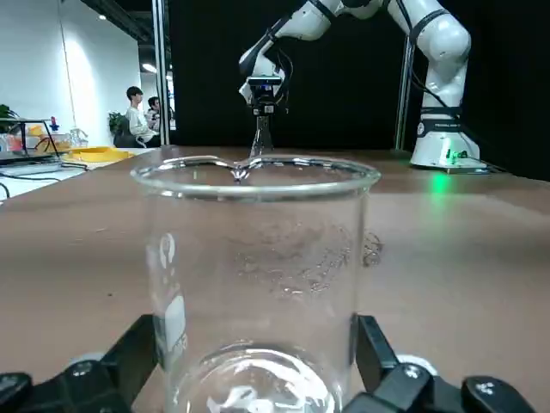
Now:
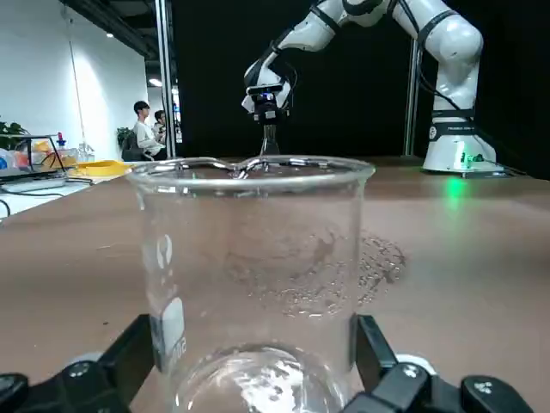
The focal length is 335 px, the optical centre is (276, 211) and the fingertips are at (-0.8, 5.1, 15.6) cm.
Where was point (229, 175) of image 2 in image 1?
[230, 174]
